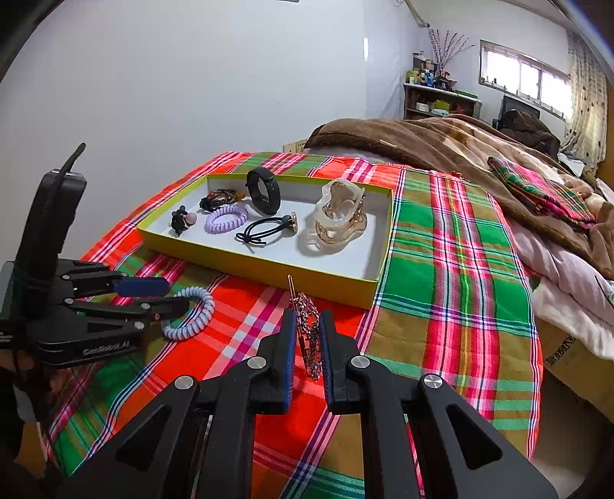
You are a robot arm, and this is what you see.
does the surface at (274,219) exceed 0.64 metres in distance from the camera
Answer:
nope
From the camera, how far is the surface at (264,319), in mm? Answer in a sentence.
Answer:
Looking through the camera, the surface at (264,319) is about 178 millimetres away.
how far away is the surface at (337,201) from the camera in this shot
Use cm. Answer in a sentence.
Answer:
The distance between the lens and the surface at (337,201) is 24.1 centimetres.
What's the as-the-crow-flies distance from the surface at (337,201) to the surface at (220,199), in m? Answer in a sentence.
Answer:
A string stretched from the surface at (337,201) to the surface at (220,199) would measure 0.179 metres.
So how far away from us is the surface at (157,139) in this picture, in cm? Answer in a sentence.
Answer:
The surface at (157,139) lies at roughly 70.9 centimetres from the camera.
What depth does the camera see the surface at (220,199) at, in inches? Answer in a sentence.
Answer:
Along the camera's viewing axis, the surface at (220,199) is 12.7 inches out.
